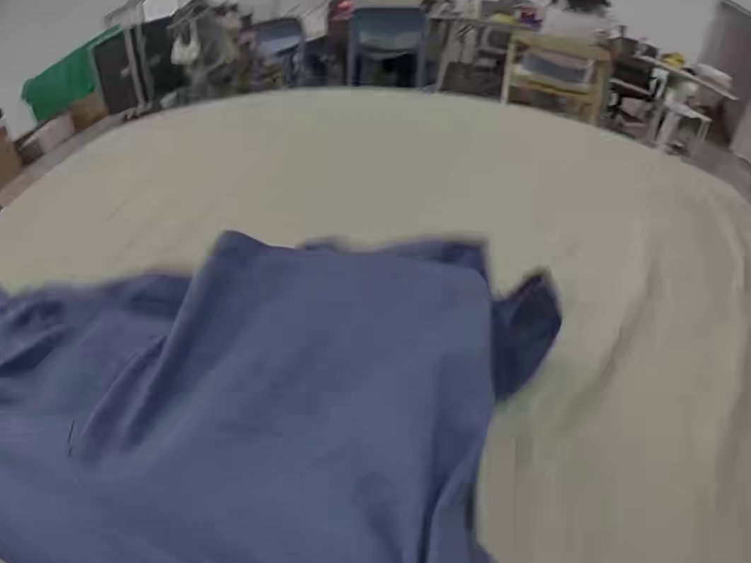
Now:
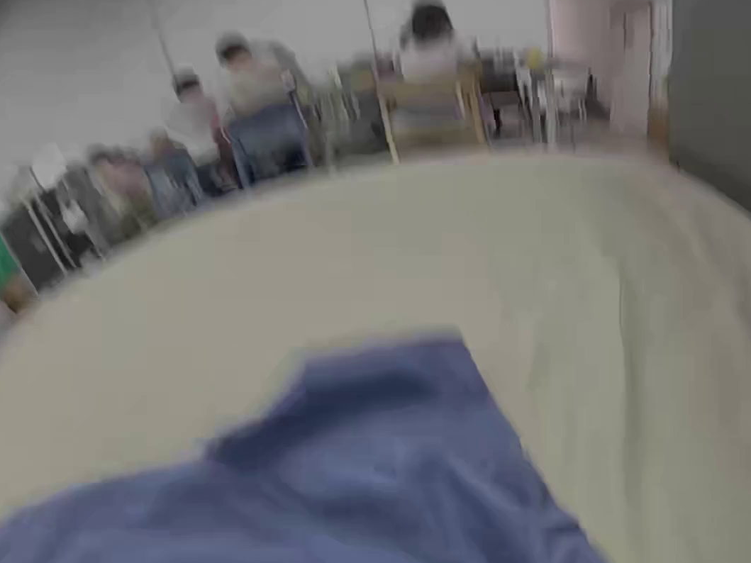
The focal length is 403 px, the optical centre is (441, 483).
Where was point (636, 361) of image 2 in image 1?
[627, 343]
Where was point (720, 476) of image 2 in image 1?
[657, 460]
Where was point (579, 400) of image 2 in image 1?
[561, 352]
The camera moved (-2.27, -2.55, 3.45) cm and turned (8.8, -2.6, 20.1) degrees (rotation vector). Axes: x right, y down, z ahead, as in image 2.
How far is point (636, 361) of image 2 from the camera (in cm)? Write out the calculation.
In image 1: (627, 343)
Lens distortion: too large to triangulate
Estimated depth ≈ 27.8 cm
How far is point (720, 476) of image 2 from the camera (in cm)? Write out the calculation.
In image 1: (657, 460)
Lens distortion: too large to triangulate
Estimated depth ≈ 21.6 cm
